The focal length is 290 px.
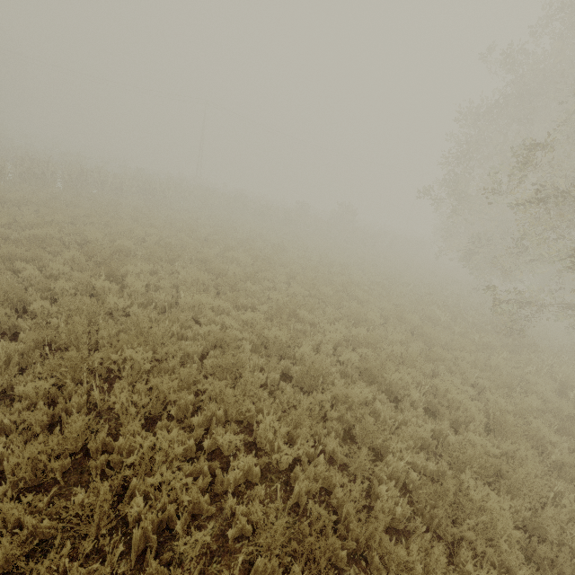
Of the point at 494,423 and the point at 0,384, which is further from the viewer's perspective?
the point at 494,423

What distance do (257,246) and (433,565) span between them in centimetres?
1392

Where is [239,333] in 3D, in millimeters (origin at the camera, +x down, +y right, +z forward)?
(1084, -1126, 6734)

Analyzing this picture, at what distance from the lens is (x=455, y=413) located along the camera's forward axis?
20.2 feet

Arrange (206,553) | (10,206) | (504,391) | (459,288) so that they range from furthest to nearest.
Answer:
(459,288) → (10,206) → (504,391) → (206,553)

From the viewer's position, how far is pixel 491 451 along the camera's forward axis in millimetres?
5082

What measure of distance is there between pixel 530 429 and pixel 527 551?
9.42 feet

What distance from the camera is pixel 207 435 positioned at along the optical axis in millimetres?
4391

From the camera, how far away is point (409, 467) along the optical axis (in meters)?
4.66

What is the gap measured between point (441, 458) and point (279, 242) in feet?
50.4

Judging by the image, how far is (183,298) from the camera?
298 inches

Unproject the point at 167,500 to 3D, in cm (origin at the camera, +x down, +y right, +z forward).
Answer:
(235, -132, 317)

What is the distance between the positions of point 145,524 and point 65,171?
2399 centimetres

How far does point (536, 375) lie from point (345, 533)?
25.9ft

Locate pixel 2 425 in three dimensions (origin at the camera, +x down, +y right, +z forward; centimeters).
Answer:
(178, -369, 371)

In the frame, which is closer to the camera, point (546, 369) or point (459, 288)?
point (546, 369)

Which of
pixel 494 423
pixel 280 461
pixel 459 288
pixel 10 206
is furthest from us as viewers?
pixel 459 288

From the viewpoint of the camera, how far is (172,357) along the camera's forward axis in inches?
239

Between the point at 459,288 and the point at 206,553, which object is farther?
the point at 459,288

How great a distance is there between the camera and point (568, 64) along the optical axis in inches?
609

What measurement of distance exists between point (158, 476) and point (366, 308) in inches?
343
